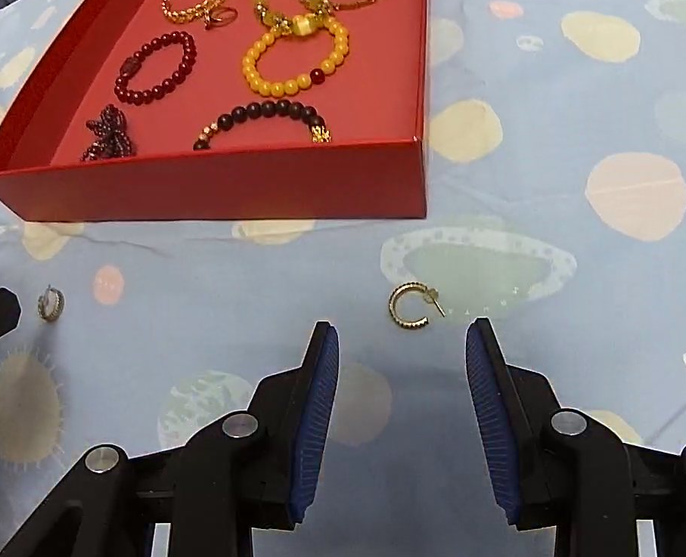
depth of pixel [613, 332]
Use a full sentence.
From the lens, pixel [613, 332] is about 5.9 in away.
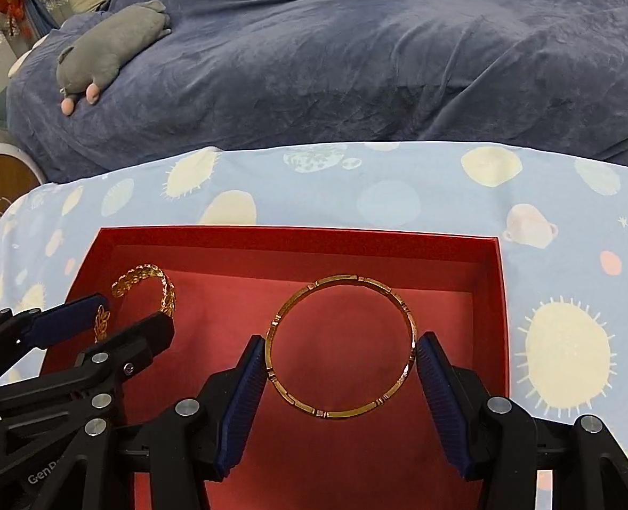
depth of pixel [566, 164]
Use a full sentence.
From the lens, pixel [566, 164] is about 7.8 in away.
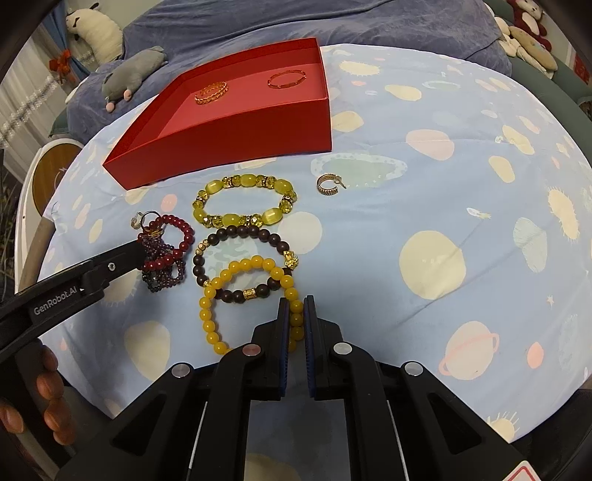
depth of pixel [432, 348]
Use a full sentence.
From the lens, pixel [432, 348] is about 4.0 in away.
